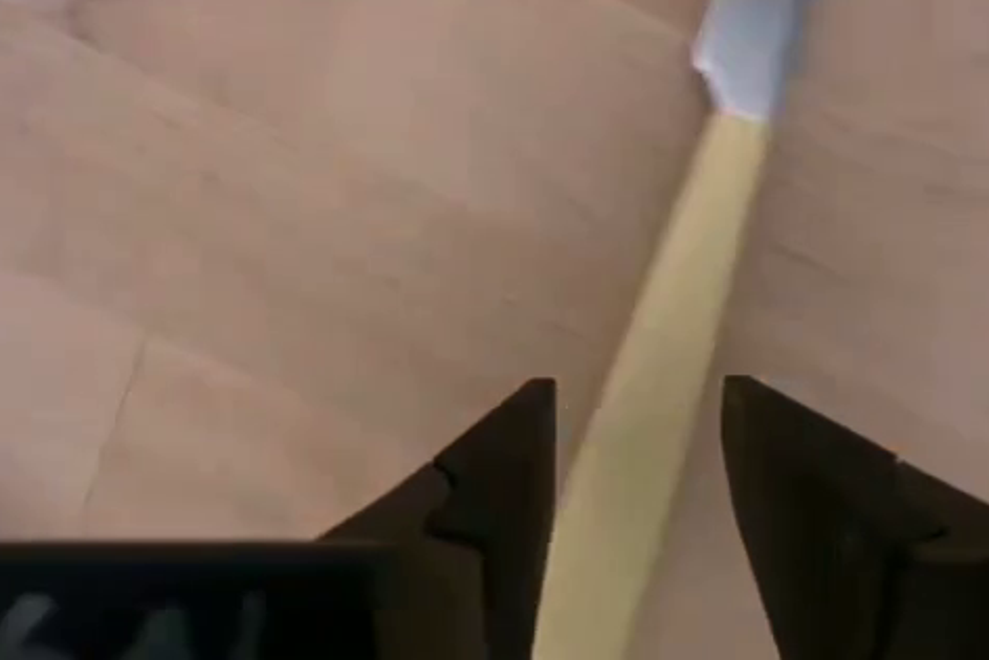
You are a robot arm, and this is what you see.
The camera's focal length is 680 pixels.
Q: Give the lateral move that would center the gripper on the yellow handle near [677, 304].
A: 1.0 centimetres to the right.
Q: Quick one: in the hand's frame, is the yellow handle near [677, 304] up or down from the tool line, and how far?
A: 0.7 centimetres up.
Q: Along the line the hand is pointing, how far ahead of the fingertips does the yellow handle near [677, 304] lie?
A: 2.5 centimetres.
